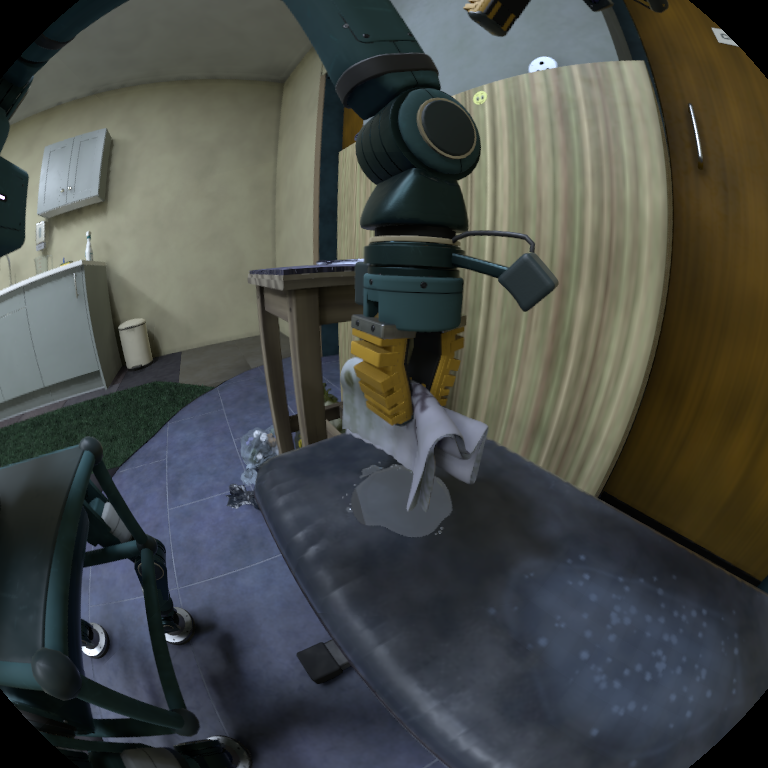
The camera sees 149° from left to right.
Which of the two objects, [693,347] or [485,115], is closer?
[485,115]

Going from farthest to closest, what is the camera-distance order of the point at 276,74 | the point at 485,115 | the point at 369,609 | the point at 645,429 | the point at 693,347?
the point at 276,74 → the point at 645,429 → the point at 693,347 → the point at 485,115 → the point at 369,609

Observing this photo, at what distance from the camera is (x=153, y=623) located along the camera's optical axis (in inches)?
7.16

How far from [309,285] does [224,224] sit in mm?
2411

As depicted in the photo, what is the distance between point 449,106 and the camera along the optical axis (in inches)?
4.62

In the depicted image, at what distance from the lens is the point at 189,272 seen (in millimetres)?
1998

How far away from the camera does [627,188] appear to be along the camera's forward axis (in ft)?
0.79

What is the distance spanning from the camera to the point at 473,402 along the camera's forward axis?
23.19 inches

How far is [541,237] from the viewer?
38.1 cm

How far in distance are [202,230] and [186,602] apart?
101.10 inches

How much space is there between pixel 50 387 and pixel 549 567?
272.2 centimetres

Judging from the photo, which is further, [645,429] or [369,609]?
[645,429]

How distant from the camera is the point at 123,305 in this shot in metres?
1.72

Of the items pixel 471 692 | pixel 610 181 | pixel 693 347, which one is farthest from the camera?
pixel 693 347

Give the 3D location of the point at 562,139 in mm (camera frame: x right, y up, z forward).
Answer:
(274, 376, 283)

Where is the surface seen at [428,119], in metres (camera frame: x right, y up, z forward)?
(0.025, 0.148, 0.118)

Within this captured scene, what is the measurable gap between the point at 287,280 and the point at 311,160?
179.5 cm

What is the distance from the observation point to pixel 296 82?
146.2 centimetres

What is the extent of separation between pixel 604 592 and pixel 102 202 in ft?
10.33

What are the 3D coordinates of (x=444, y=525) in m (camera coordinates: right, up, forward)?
(0.054, -0.127, 0.240)

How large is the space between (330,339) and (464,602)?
76.03 inches

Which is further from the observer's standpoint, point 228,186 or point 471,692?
point 228,186

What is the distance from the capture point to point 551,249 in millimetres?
374
